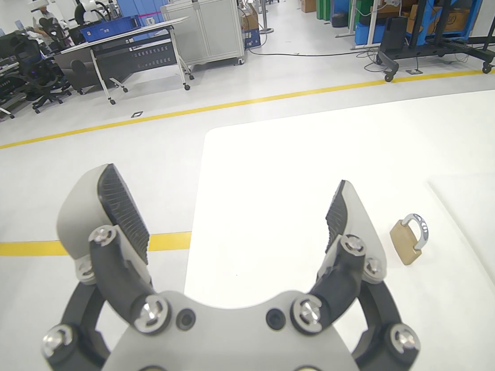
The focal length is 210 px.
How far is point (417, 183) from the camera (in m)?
0.320
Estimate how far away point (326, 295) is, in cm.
6.9
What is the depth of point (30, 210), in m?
1.546
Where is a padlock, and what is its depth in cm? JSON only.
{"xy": [407, 246], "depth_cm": 24.1}
